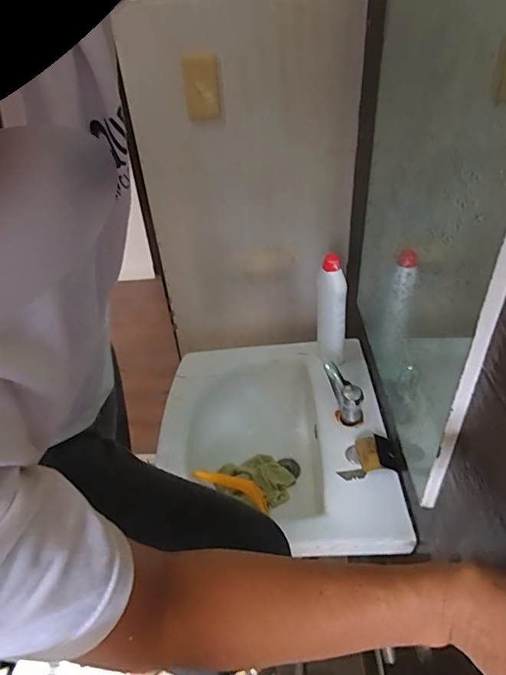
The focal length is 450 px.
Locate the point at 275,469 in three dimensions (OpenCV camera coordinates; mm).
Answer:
(48, 279, 950)

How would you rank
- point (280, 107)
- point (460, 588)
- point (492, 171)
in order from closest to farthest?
point (460, 588) → point (492, 171) → point (280, 107)

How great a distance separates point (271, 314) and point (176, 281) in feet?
0.856

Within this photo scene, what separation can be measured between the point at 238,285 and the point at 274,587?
91.4 centimetres

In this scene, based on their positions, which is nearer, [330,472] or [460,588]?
[460,588]

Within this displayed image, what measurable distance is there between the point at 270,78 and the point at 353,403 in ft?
2.107

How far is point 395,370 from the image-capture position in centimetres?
85.3

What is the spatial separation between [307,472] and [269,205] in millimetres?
598

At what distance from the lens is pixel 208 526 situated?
44.5 centimetres

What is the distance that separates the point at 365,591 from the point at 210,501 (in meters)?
0.213

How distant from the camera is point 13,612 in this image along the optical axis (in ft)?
0.662

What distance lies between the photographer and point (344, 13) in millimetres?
758

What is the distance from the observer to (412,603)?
11.52 inches

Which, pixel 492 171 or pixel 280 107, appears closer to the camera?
pixel 492 171

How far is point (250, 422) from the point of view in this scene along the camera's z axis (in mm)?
976

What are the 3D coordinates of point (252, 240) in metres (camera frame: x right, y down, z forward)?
(-0.001, -0.237, 1.094)

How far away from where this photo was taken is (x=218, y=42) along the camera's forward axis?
0.853 metres

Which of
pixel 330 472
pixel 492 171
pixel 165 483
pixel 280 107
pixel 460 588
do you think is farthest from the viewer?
pixel 280 107

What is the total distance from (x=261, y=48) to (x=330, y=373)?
0.631m

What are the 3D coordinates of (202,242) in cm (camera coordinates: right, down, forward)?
(-12.8, -23.7, 112.4)

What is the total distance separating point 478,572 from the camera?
0.297 metres

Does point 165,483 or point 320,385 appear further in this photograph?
point 320,385

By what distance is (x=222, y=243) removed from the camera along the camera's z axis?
43.91 inches
